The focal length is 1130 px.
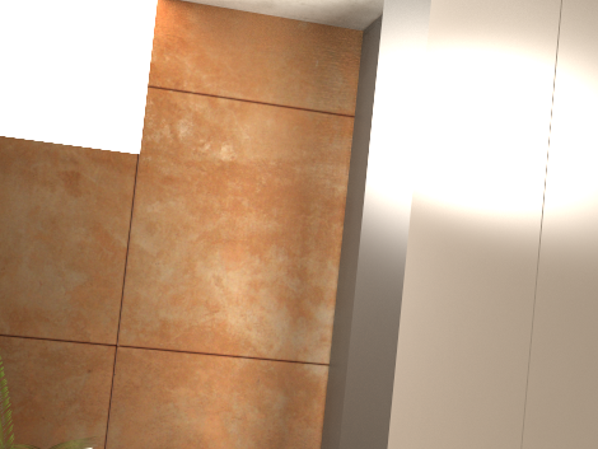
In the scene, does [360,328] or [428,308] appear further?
[360,328]

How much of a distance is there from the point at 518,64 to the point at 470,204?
33 centimetres

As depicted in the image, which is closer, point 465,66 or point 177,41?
point 465,66

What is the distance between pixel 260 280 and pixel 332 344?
1.21ft

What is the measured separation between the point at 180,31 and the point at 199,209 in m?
0.68

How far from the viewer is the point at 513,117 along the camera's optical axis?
85.7 inches

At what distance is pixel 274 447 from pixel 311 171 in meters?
1.07

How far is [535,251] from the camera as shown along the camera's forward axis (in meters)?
1.99

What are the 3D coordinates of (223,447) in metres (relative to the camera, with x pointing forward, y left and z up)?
(4.24, 0.28, -0.84)

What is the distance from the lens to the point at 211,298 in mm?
4259

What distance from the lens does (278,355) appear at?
4.30 m

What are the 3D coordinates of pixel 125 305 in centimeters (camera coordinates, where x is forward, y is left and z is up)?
(419, 64, -30)

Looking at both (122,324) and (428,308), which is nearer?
(428,308)

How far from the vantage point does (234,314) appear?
4.28 m

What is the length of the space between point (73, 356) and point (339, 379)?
0.97 m

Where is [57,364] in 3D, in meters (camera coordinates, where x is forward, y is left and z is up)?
(4.13, 0.87, -0.51)

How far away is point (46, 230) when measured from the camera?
13.6ft

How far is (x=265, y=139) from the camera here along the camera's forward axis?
4341mm

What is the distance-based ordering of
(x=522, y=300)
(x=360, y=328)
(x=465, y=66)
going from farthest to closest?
(x=360, y=328) → (x=465, y=66) → (x=522, y=300)

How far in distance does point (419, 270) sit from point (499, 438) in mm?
664

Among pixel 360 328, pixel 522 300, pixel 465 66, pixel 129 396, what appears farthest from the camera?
pixel 129 396

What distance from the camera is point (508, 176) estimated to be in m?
2.16

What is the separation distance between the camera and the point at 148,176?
13.9 ft
